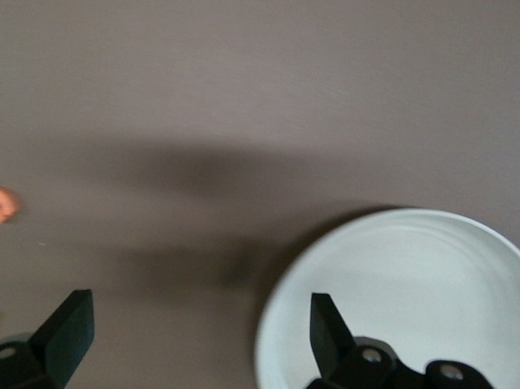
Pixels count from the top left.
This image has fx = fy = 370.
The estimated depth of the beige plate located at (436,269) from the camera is twenty-six centimetres.
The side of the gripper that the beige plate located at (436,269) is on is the right.
